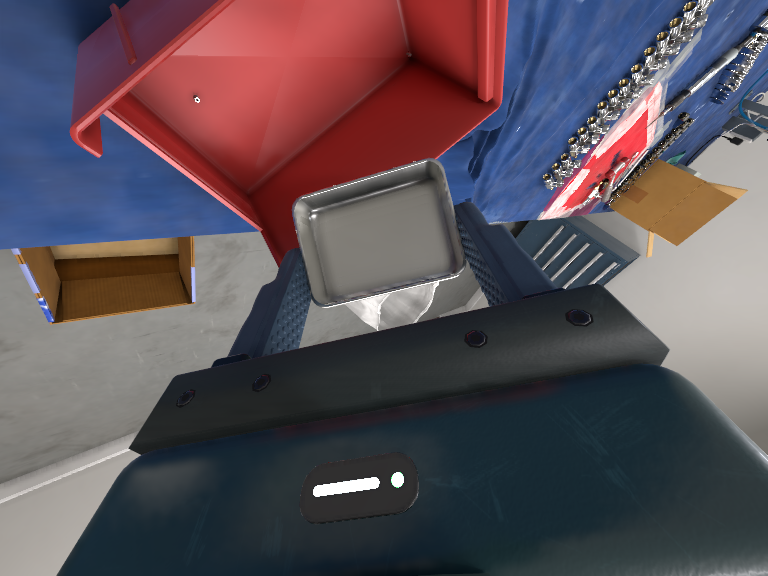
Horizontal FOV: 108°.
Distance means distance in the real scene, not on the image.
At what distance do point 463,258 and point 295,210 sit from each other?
3.50 inches

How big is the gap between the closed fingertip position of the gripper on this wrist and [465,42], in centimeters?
19.4

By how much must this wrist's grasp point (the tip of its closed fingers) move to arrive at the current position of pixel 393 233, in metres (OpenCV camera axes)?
(0.008, -0.006, 0.006)

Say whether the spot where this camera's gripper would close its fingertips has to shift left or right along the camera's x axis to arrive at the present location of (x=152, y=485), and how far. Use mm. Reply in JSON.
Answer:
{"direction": "left", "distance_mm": 42}

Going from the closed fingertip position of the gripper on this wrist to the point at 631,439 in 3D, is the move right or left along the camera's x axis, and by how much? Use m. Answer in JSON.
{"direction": "right", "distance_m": 0.037}

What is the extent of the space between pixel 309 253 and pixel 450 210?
0.251ft

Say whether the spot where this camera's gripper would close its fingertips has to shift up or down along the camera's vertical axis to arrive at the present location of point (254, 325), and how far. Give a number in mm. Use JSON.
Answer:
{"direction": "down", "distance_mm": 39}

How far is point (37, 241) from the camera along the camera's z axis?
0.231 meters

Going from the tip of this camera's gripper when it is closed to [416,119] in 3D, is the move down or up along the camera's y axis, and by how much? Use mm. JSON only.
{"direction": "up", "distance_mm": 132}

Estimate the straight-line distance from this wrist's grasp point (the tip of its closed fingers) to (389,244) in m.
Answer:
0.009

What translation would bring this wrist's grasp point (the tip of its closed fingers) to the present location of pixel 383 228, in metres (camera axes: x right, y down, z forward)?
(0.002, -0.009, 0.007)

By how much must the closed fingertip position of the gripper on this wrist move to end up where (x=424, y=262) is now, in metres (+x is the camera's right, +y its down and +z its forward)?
(0.025, 0.010, 0.004)

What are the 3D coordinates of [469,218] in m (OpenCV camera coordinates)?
(0.038, -0.031, 0.124)

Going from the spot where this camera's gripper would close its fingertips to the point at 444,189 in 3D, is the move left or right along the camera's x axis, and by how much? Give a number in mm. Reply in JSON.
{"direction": "right", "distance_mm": 32}

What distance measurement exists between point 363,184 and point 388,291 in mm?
57

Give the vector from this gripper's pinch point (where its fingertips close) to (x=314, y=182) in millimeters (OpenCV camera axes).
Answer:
(-66, -78, 121)

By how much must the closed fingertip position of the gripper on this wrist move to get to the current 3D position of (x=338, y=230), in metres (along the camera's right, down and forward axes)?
(-0.024, -0.009, 0.011)

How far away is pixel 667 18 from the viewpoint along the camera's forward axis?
1.593 ft

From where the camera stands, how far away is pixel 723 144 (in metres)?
2.038

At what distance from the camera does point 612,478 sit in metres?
0.036
